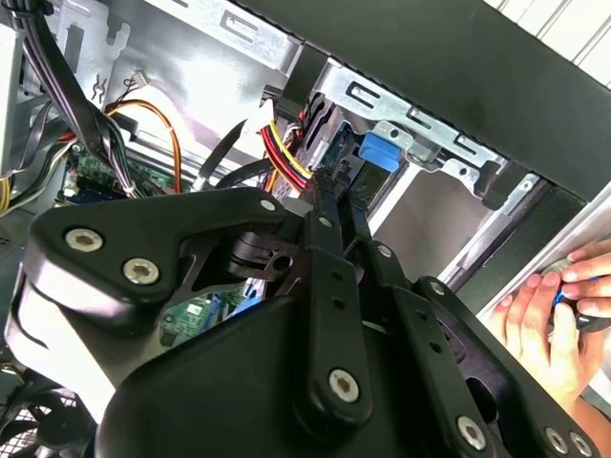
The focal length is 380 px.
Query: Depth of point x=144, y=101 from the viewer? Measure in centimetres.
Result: 27.5 cm
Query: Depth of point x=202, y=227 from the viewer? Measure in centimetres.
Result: 9.0 cm
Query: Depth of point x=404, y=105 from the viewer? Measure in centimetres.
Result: 13.5 cm
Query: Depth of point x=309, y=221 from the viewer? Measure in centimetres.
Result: 11.7 cm
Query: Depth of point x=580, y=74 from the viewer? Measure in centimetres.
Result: 12.8 cm
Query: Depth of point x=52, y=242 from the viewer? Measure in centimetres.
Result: 6.6 cm
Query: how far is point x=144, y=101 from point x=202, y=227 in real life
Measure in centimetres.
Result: 22.7 cm
